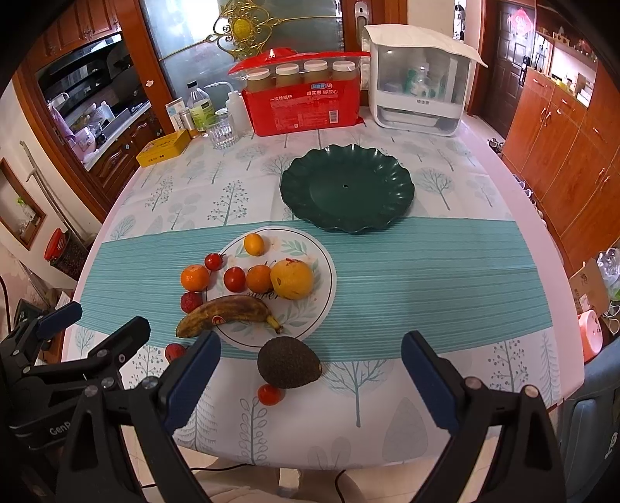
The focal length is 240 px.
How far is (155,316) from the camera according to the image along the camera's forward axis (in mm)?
329

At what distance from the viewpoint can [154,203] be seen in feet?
1.577

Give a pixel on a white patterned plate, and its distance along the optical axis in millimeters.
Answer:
(324, 294), 323 millimeters

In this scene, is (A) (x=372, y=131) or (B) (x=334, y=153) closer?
(B) (x=334, y=153)

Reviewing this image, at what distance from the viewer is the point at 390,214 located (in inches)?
14.03

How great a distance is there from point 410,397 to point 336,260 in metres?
0.219

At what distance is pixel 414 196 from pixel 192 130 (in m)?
0.705

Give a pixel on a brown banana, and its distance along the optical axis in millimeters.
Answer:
(225, 315), 292 millimeters

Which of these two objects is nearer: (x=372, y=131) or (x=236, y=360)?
(x=236, y=360)

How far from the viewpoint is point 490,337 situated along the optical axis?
258 mm

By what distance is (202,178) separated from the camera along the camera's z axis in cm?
50.0

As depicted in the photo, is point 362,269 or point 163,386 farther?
point 362,269

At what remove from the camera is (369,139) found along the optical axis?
511 millimetres

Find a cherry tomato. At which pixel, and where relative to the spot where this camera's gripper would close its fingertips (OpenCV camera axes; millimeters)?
(268, 395), offset (-50, 112, 111)

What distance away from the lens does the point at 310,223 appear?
1.278 ft

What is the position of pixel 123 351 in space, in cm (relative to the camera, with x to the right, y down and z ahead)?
(-10.5, 4.8, 9.5)

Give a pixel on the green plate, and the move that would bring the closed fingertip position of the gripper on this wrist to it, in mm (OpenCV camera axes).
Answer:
(347, 188), offset (66, -179, 285)

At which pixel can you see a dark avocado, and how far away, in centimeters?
[289,362], 23.2 centimeters

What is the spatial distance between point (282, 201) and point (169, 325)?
29.3 centimetres

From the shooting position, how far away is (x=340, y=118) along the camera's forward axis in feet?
1.734

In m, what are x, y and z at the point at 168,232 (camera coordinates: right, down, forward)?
(-0.292, -0.069, 0.421)

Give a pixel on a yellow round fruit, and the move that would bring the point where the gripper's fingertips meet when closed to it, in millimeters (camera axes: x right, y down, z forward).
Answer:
(291,279), offset (-24, -20, 158)

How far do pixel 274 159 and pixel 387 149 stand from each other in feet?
0.863
